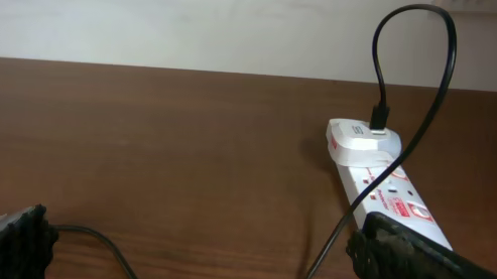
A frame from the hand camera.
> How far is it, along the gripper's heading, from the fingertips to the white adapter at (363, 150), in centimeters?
The fingertips would come level with the white adapter at (363, 150) after a forward move of 22.0 cm.
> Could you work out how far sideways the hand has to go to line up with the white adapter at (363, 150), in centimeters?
The left-right offset of the white adapter at (363, 150) with respect to the end effector is 16.2 cm to the right.
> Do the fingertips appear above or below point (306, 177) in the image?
The fingertips appear below point (306, 177) in the image.
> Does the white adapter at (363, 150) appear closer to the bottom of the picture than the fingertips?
No.
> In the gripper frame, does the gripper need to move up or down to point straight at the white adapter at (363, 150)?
For pointing at the white adapter at (363, 150), the required vertical shift in the end effector's frame is down.
